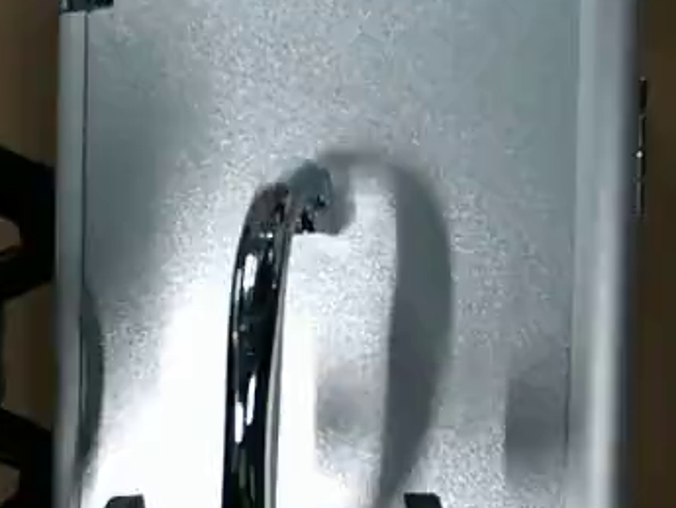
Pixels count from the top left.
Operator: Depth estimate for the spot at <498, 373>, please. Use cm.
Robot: 18.1 centimetres
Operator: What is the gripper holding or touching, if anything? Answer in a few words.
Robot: Nothing that can be seen
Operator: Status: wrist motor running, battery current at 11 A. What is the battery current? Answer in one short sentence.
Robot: The battery current is 11 A.
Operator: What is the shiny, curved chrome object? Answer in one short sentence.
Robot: It is a metal handle.
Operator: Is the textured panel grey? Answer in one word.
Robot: Yes
